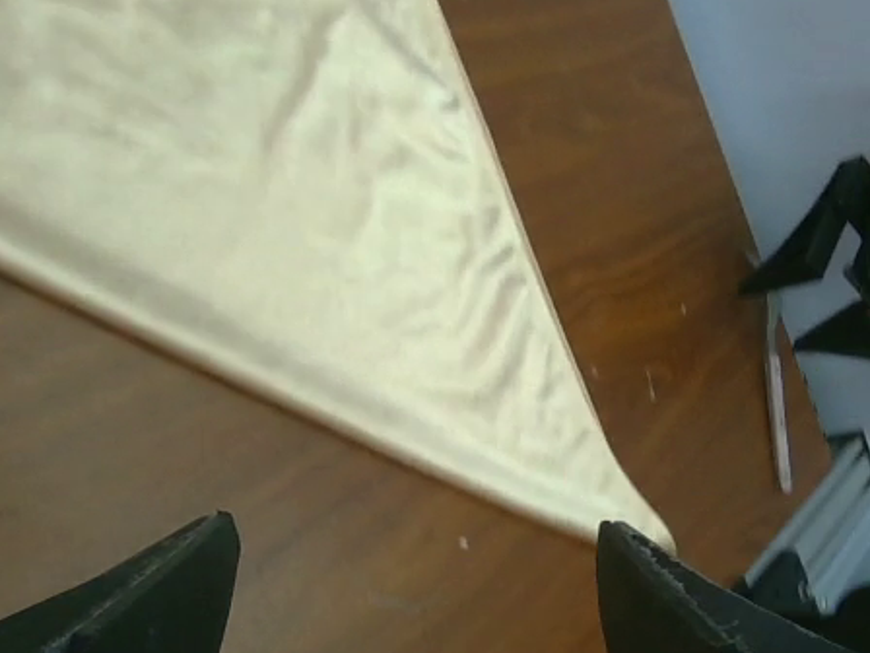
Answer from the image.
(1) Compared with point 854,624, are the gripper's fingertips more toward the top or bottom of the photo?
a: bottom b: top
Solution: b
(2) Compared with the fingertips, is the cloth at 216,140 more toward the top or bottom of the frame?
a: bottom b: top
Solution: b
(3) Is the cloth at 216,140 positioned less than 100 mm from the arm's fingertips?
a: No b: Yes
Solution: a
